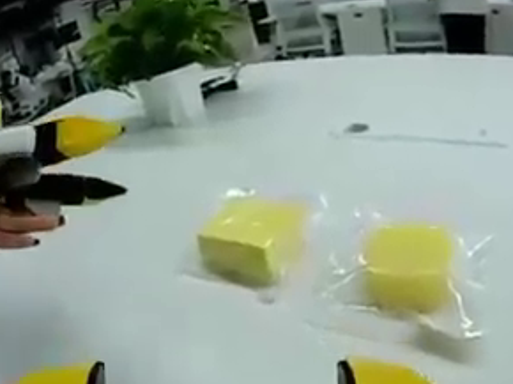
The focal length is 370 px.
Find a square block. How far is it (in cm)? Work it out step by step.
Location: (253, 238)
Opposite edges: (199, 236), (302, 247)
Size in pixels = sqrt((302 - 199)**2 + (247 - 236)**2) = 104 px
Actual size ~ 10.3 cm
Depth = focal length * actual size / size in pixels = 370 * 10.3 / 104 = 36.6 cm
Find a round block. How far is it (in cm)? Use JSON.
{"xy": [409, 264], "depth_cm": 25.8}
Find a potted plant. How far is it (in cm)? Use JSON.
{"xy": [160, 48], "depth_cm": 73.9}
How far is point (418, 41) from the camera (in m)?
2.577
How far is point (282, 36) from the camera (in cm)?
346.5
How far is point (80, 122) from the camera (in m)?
0.254
